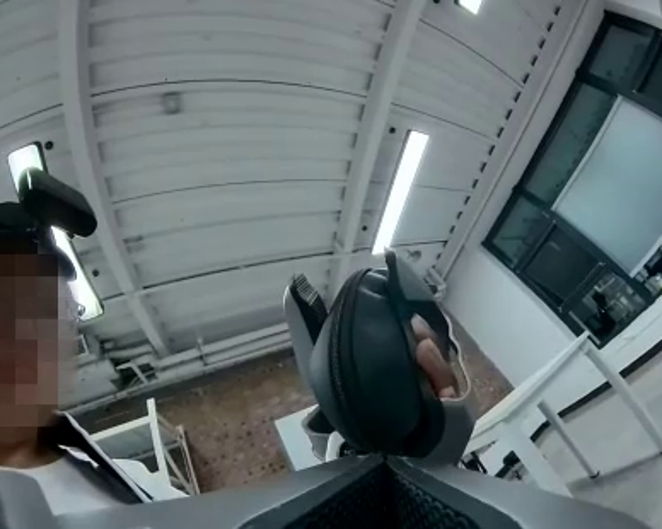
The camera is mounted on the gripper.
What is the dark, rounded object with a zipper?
It looks like a zippered case.
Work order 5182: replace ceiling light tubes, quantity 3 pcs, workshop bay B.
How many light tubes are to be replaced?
3 pcs
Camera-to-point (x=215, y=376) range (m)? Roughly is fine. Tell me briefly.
About 2.8 m.
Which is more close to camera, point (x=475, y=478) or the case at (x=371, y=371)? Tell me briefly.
Point (x=475, y=478), by the look of it.
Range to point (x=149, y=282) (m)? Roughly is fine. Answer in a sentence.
It's 2.3 m away.
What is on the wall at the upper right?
It is a dark-framed window.
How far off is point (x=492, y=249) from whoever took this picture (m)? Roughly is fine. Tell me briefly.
3.4 m or so.
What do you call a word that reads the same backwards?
A palindrome
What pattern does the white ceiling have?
Ribbed panels with parallel lines
